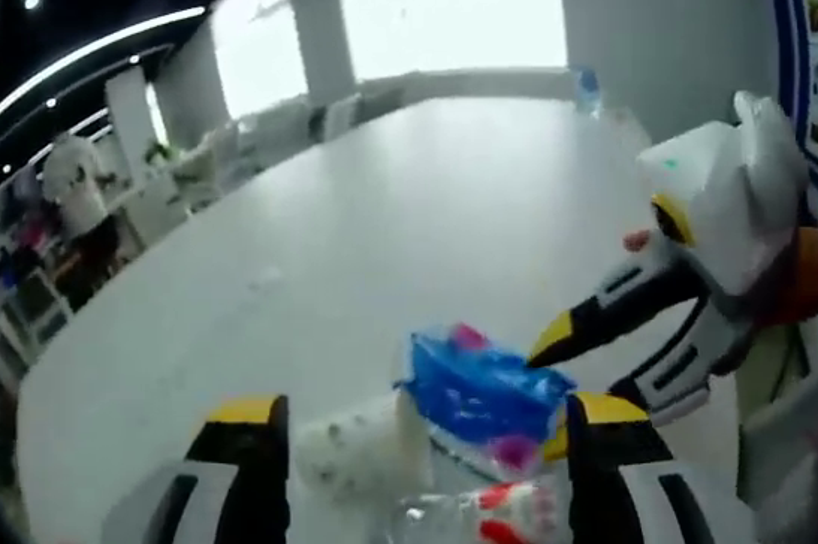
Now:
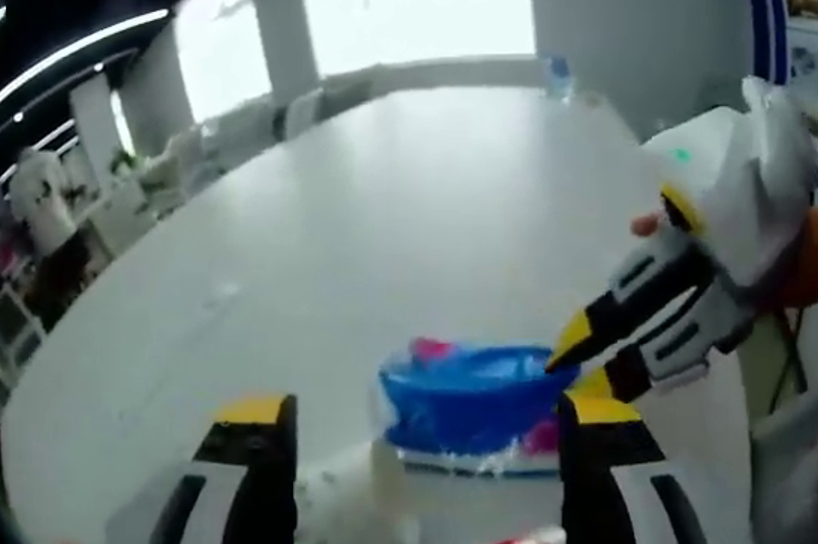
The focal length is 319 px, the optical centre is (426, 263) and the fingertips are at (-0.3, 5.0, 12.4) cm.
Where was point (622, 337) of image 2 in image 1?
[606, 341]
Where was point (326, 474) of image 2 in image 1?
[358, 417]
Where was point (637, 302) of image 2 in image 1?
[622, 309]
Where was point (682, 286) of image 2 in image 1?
[672, 299]
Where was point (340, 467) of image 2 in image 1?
[370, 410]
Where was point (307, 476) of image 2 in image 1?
[339, 420]
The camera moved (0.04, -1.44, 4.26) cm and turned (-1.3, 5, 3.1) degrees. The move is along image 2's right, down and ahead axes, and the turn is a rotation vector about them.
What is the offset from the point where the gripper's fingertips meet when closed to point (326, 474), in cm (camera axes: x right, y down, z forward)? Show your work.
In image 1: (358, 417)
Lens distortion: too large to triangulate
Estimated depth ≈ 13.0 cm
Right of the camera ≈ -5.1 cm
Down from the camera ≈ 10.7 cm
Offset = (right, down, depth) - fingertips = (-5.1, 10.7, 13.0) - (-0.3, 5.0, 12.4) = (-4.8, 5.7, 0.6) cm
Is that point where the fingertips would close? no
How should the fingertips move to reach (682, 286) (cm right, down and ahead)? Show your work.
In image 1: (672, 299)
Lens distortion: too large to triangulate
Estimated depth ≈ 13.3 cm
Right of the camera ≈ 14.2 cm
Down from the camera ≈ 1.2 cm
Offset = (right, down, depth) - fingertips = (14.2, 1.2, 13.3) - (-0.3, 5.0, 12.4) = (14.5, -3.8, 0.9) cm
Is that point where the fingertips would close? no
